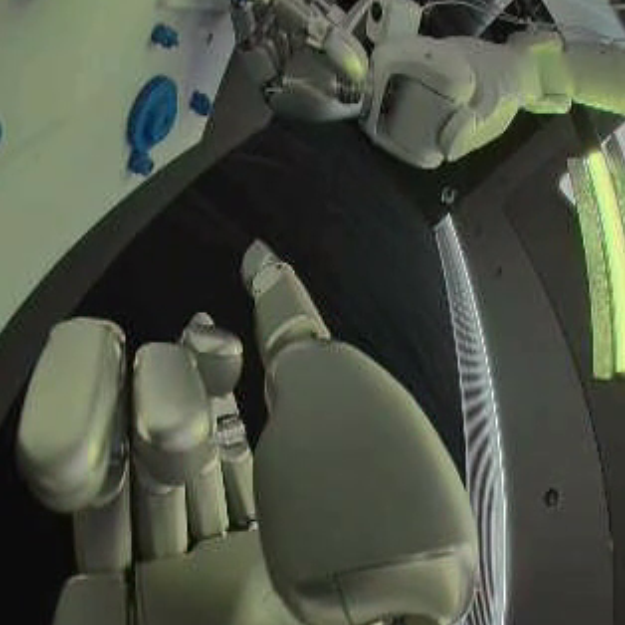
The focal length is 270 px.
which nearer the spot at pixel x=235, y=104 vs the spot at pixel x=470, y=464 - The spot at pixel x=235, y=104
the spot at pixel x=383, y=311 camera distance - 1.3 meters
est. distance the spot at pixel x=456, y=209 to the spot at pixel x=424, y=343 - 1.8 meters
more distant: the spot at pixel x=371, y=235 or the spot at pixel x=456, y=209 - The spot at pixel x=456, y=209
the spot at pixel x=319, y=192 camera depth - 1.5 meters
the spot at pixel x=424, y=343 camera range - 1.5 meters
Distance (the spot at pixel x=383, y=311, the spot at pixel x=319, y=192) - 0.6 meters
